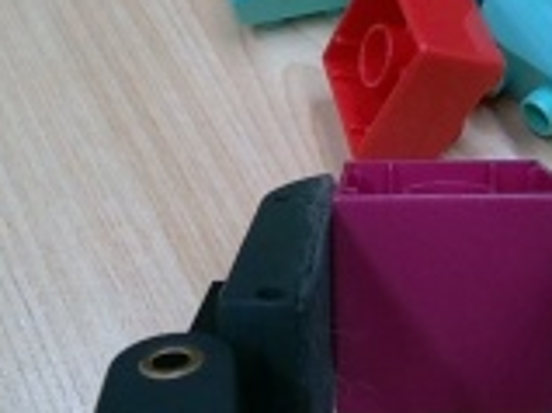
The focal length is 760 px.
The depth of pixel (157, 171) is 7.1 in.
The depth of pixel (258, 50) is 7.7 in.
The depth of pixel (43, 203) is 7.3 in.
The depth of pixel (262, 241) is 3.4 in.
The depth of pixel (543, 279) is 3.5 in.
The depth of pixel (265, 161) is 6.9 in.
